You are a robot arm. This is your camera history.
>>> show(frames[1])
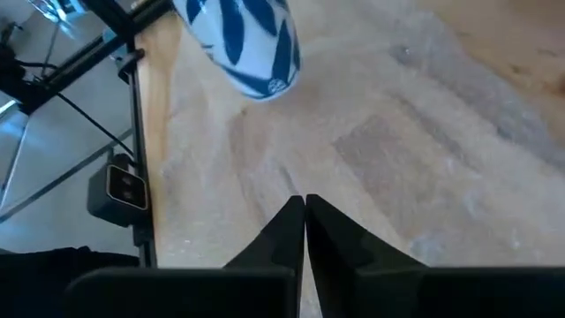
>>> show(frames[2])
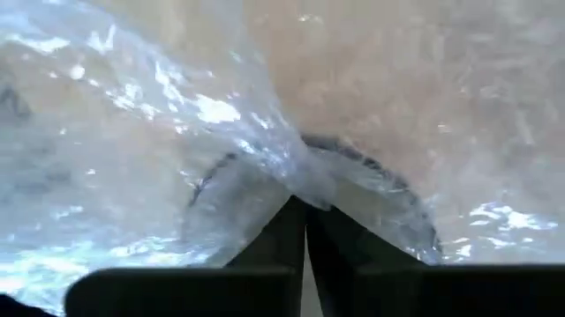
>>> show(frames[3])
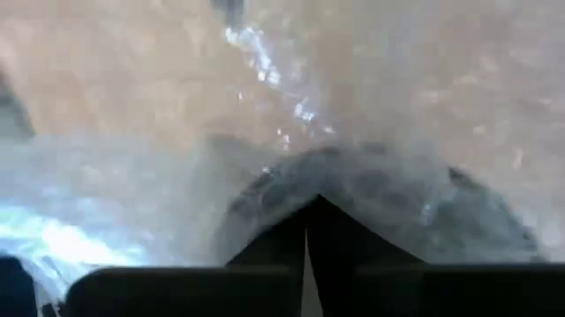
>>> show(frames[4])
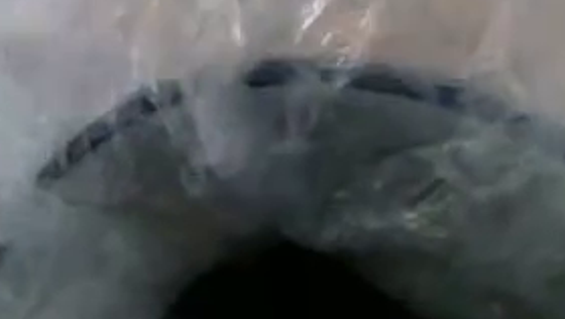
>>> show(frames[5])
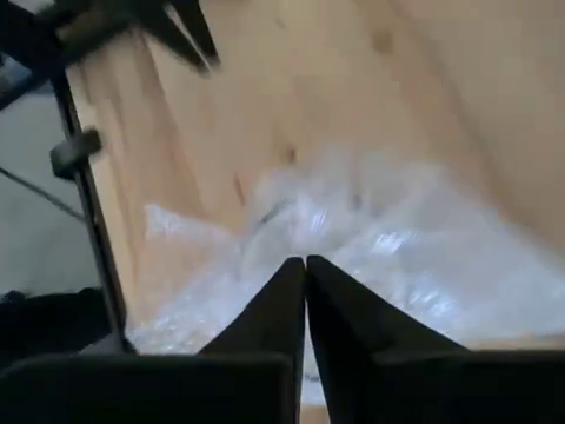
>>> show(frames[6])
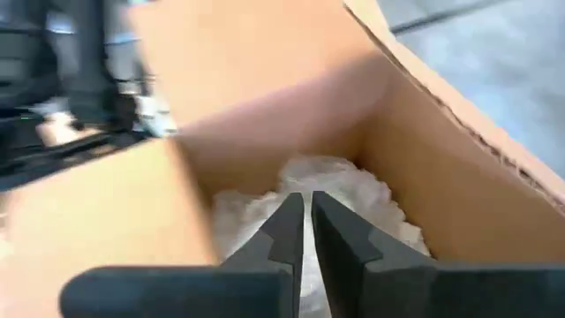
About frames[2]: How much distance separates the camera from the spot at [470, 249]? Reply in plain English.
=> Seen from the camera, the spot at [470, 249] lies at a depth of 6.9 inches.
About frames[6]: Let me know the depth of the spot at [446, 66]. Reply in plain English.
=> From the lens, the spot at [446, 66] is about 65.9 inches away.
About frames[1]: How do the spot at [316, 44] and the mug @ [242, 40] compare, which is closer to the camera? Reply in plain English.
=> Looking at the spot at [316, 44] and the mug @ [242, 40], what sits nearer the lens is the mug @ [242, 40].
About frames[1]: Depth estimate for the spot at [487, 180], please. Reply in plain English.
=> The depth of the spot at [487, 180] is 7.0 inches.
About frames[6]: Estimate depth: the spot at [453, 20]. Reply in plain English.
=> The distance between the lens and the spot at [453, 20] is 75.5 inches.
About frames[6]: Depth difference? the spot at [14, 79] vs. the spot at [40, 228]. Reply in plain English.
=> The spot at [14, 79] is farther from the camera than the spot at [40, 228] by 4.8 inches.
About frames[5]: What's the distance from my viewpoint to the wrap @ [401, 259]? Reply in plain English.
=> Looking through the camera, the wrap @ [401, 259] is about 11.0 inches away.
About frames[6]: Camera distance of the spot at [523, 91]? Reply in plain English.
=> The camera sees the spot at [523, 91] at a depth of 61.2 inches.
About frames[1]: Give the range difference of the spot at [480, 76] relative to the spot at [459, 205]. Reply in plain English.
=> The spot at [480, 76] sits deeper in the scene than the spot at [459, 205], by 1.5 inches.
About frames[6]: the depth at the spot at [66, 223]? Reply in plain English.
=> The spot at [66, 223] is at a depth of 7.6 inches.
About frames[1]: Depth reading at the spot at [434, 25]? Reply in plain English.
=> The picture puts the spot at [434, 25] at a depth of 10.2 inches.
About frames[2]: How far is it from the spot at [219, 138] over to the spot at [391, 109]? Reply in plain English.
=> distance from the spot at [219, 138] to the spot at [391, 109] is roughly 4.2 inches
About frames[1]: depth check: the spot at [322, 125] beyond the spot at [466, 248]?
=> yes
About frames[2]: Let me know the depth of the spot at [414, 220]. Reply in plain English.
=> Looking through the camera, the spot at [414, 220] is about 7.0 inches away.
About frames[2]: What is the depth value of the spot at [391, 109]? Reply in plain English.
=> Along the camera's viewing axis, the spot at [391, 109] is 6.8 inches out.
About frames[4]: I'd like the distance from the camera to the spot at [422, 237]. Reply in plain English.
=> The distance between the lens and the spot at [422, 237] is 4.1 inches.
